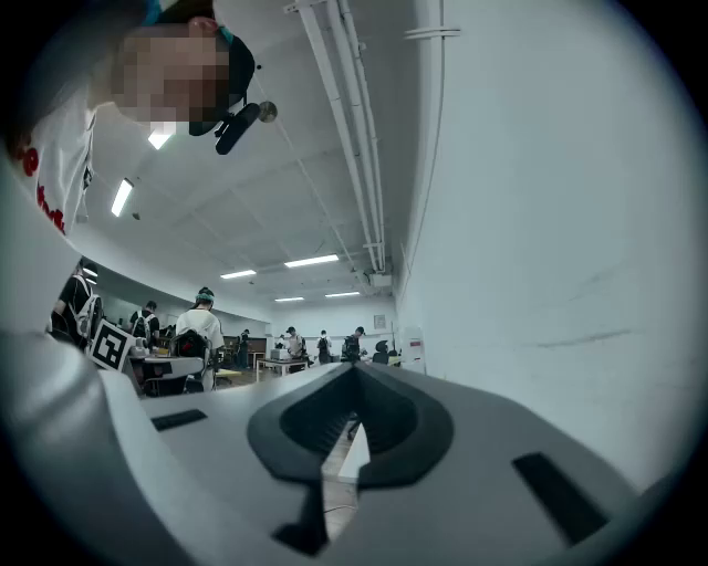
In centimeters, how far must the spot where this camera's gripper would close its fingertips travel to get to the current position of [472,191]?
80.5

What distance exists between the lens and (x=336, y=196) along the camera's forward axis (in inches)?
110.81

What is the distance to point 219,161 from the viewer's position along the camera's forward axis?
6.048 feet

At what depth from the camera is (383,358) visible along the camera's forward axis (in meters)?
2.037

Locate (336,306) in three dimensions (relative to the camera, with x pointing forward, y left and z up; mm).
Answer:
(5635, 724, -933)

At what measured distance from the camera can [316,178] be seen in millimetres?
2466

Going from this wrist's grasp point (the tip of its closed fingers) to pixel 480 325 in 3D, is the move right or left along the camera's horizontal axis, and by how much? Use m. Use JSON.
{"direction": "right", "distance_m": 0.584}

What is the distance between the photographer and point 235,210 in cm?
277.6

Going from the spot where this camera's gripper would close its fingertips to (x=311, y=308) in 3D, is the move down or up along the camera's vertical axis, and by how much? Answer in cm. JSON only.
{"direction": "down", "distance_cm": 97.8}

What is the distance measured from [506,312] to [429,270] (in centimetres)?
99.3

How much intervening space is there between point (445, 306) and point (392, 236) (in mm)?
2782

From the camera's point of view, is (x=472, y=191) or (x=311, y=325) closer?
(x=472, y=191)

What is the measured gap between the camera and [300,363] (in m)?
3.417

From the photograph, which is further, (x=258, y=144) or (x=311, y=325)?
(x=311, y=325)

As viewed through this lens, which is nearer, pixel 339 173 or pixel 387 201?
pixel 339 173

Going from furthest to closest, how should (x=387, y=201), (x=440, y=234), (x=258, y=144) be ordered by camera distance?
(x=387, y=201) → (x=258, y=144) → (x=440, y=234)

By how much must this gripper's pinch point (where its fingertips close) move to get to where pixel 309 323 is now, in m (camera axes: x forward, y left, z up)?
(5.397, 1.672, -1.455)

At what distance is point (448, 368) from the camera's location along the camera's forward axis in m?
1.086

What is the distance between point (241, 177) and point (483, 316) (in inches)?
138.24

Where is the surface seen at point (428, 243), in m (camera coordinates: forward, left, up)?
(1.369, -0.617, 0.314)

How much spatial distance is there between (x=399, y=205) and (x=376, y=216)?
52.0cm

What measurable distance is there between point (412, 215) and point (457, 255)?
109.5 centimetres

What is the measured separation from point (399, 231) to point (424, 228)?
4.704ft

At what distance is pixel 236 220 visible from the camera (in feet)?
9.854

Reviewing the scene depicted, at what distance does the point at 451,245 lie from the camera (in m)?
0.907

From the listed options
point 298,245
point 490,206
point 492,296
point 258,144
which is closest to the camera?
point 490,206

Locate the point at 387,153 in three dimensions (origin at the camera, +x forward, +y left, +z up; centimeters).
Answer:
(199.1, -41.9, 178.3)
